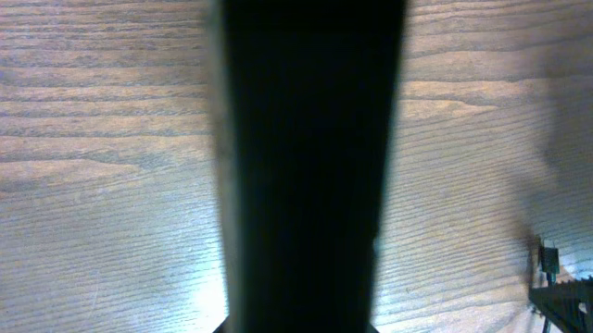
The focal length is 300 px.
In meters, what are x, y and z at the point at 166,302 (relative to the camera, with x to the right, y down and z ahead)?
(-0.098, 0.100, 0.220)

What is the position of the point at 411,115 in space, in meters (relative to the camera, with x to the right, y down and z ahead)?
(0.091, -0.042, 0.242)

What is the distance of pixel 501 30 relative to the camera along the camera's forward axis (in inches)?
9.83

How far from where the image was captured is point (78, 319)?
0.692 feet

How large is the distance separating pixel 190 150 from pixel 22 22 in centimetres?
13.0

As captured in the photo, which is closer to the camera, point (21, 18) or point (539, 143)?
point (21, 18)

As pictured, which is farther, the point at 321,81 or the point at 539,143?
the point at 539,143

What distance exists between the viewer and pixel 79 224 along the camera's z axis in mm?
206

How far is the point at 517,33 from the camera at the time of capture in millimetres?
252

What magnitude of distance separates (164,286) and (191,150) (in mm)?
102

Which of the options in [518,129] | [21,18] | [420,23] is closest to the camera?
[21,18]

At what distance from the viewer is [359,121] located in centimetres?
23.5

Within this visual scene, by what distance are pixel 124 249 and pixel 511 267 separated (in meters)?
0.324

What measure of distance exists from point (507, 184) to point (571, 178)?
0.224ft

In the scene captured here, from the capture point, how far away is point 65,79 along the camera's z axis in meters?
0.197

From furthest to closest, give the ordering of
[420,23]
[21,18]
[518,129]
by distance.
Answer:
[518,129] > [420,23] > [21,18]

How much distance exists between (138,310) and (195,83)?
0.169 m

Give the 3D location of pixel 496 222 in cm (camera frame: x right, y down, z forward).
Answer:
(17.4, 4.9, 26.4)

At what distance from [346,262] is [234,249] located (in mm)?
90

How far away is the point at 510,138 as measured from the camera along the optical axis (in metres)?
0.259

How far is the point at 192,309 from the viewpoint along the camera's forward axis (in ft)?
0.735

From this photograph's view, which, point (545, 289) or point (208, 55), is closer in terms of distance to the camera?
point (208, 55)

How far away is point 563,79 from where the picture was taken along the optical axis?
26.4 cm
